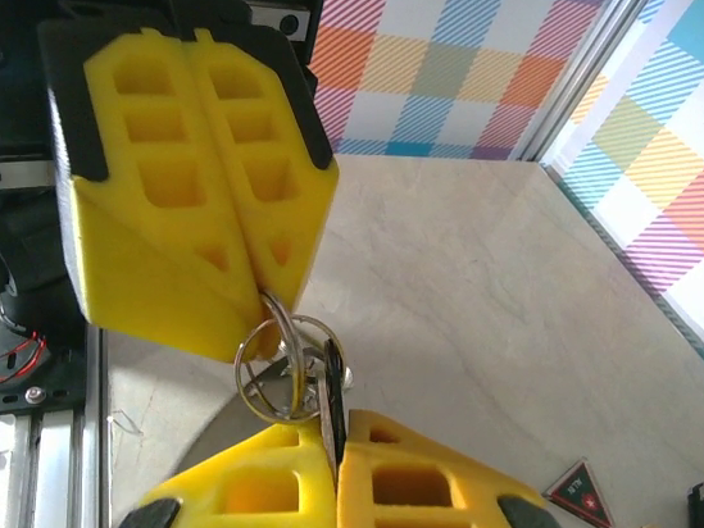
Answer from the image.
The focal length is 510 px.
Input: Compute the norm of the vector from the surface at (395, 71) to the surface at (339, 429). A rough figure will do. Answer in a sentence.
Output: Measured point to point, the surface at (395, 71) and the surface at (339, 429) are 0.73 m apart.
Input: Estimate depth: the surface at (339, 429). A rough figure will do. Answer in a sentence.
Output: The surface at (339, 429) appears at a camera distance of 0.08 m.
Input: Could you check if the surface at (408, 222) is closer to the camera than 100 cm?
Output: Yes.
